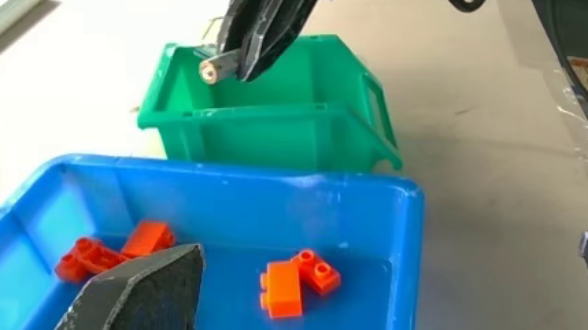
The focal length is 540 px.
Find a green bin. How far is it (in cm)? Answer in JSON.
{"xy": [269, 122], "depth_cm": 33.0}
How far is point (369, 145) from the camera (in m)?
0.347
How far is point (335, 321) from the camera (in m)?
0.296
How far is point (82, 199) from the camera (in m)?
0.334
